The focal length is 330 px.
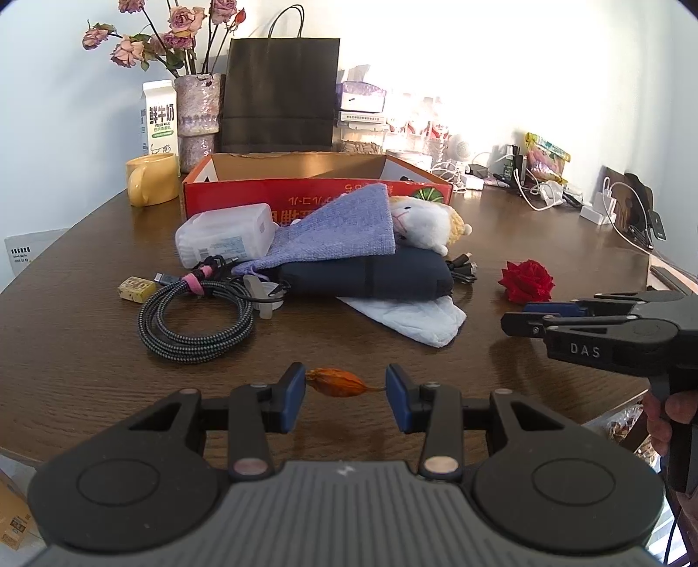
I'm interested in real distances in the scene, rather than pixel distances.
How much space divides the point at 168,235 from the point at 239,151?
0.399 metres

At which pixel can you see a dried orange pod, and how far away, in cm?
(338, 383), 15.2 cm

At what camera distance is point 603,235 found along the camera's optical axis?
60.4 centimetres

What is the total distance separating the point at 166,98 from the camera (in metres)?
0.530

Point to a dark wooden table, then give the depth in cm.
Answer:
(393, 349), 22.5 cm

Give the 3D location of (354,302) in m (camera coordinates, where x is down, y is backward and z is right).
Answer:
(0.008, -0.257, 0.006)

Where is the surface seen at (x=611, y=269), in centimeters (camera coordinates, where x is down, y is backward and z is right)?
(-3.8, -41.9, 45.3)

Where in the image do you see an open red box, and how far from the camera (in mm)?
[306,192], 347 mm

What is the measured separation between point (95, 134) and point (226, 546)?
1.049 metres

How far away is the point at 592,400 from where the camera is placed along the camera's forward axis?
18.4 centimetres

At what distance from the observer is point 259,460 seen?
0.061m

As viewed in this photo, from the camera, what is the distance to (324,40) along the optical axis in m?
0.560

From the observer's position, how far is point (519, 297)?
0.283m

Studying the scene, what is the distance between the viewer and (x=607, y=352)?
13.9cm

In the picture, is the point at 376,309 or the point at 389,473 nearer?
the point at 389,473

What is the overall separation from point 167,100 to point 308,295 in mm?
615

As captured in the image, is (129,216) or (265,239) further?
(129,216)

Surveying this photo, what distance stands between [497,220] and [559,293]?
0.251 metres

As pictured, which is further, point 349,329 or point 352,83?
point 352,83

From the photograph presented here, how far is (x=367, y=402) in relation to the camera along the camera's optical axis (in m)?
0.183
